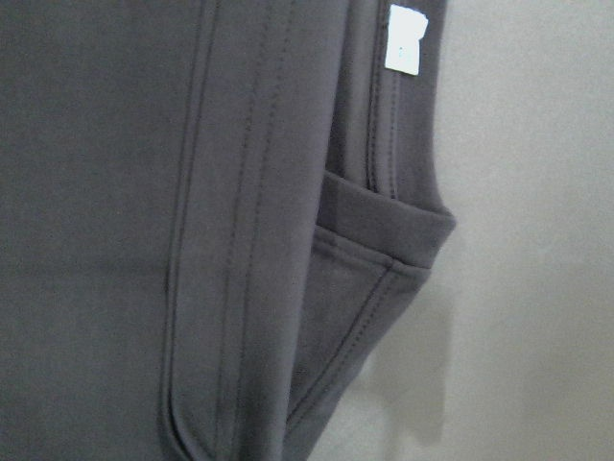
The spot at [322, 155] appears at a camera distance of 0.136 m.
The vector from the spot at [548, 35] to the spot at [427, 307] has a length of 0.105 m.
From the lens, the spot at [136, 413] is about 0.134 m away.
The spot at [220, 162] has a depth from the camera of 0.131 m.
Between the spot at [19, 279] and the spot at [548, 35], the one closer to the camera is the spot at [19, 279].
